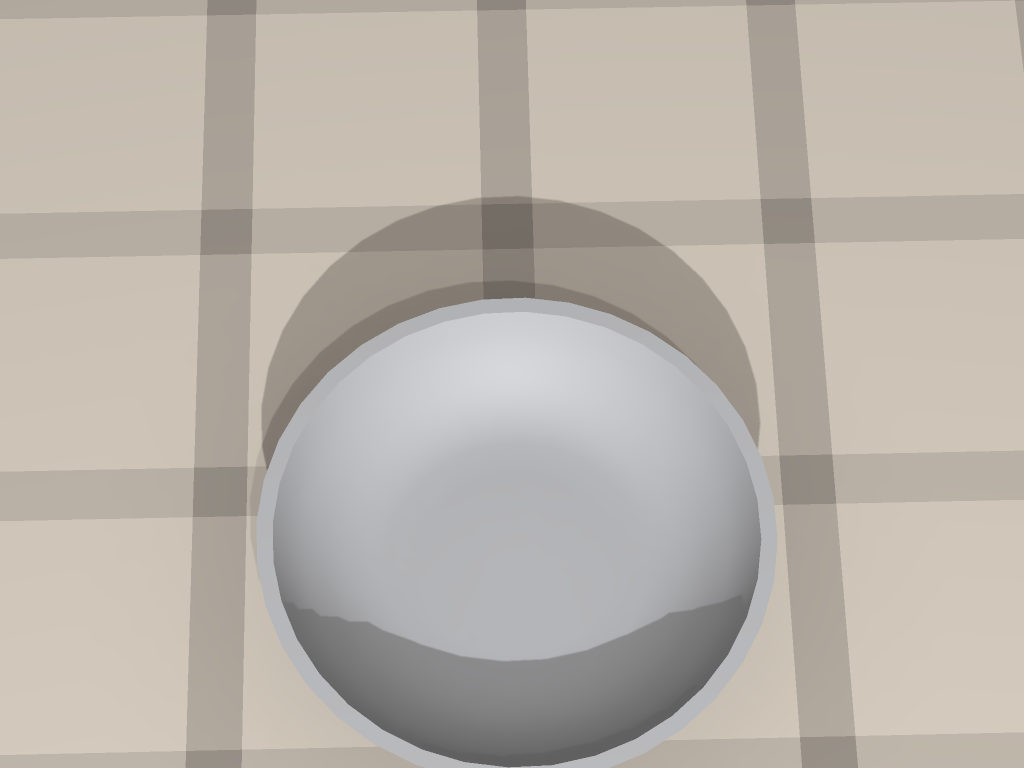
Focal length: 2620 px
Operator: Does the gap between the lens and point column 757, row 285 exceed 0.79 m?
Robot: no
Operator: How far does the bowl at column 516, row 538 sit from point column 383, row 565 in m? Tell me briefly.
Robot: approx 0.026 m
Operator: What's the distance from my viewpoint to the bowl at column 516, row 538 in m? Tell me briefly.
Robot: It's about 0.498 m away.
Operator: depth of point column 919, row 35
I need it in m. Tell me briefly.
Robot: 0.550 m, roughly.
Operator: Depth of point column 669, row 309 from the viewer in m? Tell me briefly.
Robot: About 0.523 m from the camera.
